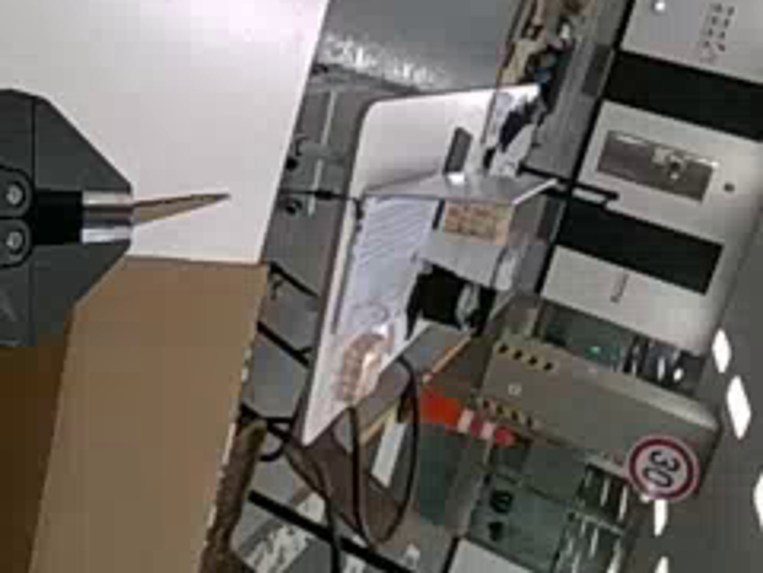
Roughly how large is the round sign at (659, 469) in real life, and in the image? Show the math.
True size ~ 42.7 cm
Edges: (631, 469), (697, 469)
Size in the image = 697 - 631 = 66 px
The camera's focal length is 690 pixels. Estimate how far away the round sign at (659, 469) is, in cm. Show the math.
Depth = focal length * true size / size in the image = 690 * 42.7 / 66 = 446.4 cm
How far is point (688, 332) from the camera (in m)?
10.226
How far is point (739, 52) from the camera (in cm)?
951.8
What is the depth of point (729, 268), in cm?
994.3
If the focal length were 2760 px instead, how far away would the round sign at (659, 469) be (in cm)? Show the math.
Depth = focal length * true size / size in the image = 2760 * 42.7 / 66 = 1785.6 cm
